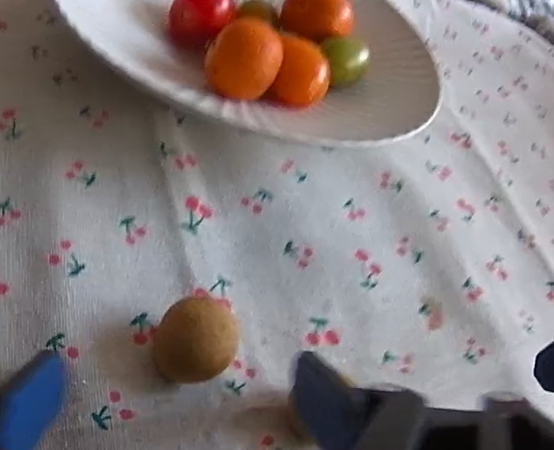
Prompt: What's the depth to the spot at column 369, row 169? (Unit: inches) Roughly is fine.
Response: 11 inches

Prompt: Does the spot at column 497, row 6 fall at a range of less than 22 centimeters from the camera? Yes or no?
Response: no

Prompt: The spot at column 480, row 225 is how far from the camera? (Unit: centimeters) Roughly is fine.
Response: 29 centimeters

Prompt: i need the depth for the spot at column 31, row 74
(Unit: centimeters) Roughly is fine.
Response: 23 centimeters

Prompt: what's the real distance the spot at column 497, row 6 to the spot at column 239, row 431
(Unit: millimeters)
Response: 482 millimeters

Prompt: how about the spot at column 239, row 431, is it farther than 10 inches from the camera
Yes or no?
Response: no

